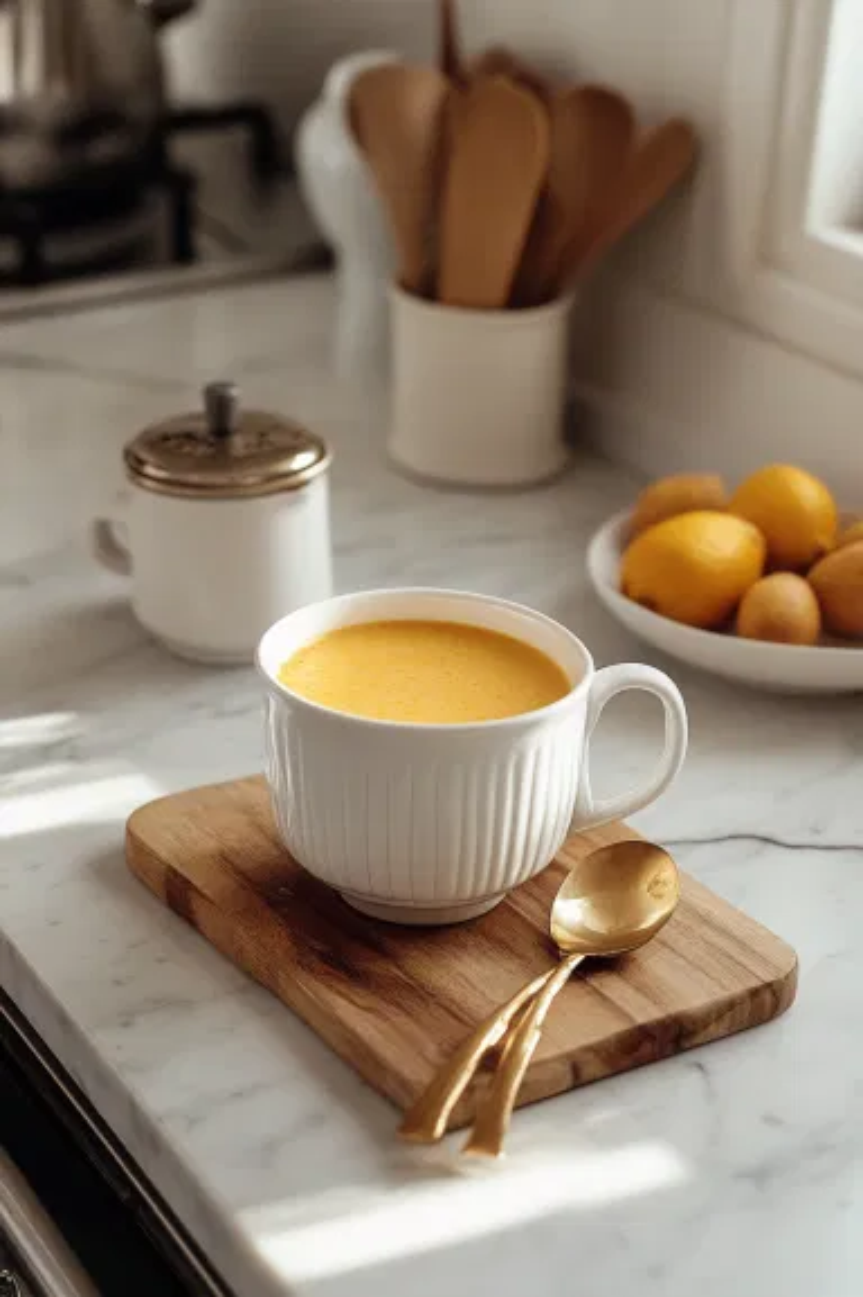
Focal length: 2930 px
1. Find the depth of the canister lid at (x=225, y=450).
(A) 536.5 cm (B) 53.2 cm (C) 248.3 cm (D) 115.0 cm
(D)
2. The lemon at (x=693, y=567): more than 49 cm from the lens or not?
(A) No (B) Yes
(B)
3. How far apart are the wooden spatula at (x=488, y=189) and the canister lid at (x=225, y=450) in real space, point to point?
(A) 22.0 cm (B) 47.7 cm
(A)
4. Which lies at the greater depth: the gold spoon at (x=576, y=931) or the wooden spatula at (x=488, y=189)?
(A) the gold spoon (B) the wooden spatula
(B)
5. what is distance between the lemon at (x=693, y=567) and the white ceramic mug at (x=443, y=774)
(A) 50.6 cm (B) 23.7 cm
(B)
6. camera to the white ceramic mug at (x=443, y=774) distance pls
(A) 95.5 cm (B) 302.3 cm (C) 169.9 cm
(A)
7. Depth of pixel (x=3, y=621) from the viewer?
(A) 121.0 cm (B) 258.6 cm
(A)
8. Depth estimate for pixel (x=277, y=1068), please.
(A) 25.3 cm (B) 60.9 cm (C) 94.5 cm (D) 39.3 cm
(C)
